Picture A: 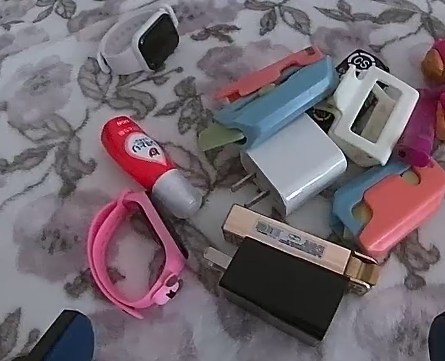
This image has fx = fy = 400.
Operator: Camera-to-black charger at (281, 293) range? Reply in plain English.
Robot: Looks like 15.9 cm.
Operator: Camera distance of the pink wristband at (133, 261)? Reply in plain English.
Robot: Around 21.0 cm.
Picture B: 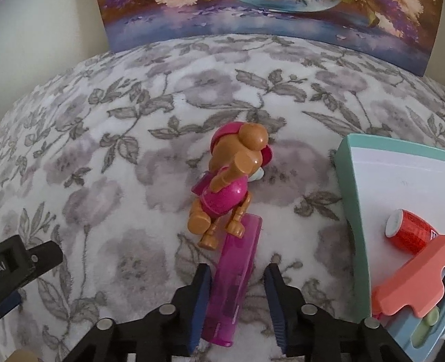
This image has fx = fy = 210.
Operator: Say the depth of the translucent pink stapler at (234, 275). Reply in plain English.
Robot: About 11.0 cm from the camera.
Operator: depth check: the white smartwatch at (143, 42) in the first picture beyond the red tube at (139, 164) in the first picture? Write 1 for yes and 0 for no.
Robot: 1
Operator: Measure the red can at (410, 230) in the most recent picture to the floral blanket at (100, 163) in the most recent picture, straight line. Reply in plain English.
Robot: My estimate is 25.4 cm.
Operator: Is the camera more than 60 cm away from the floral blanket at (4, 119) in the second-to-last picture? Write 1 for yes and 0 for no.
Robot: 0
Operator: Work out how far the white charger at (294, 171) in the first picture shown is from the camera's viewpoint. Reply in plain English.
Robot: Roughly 20.0 cm from the viewpoint.
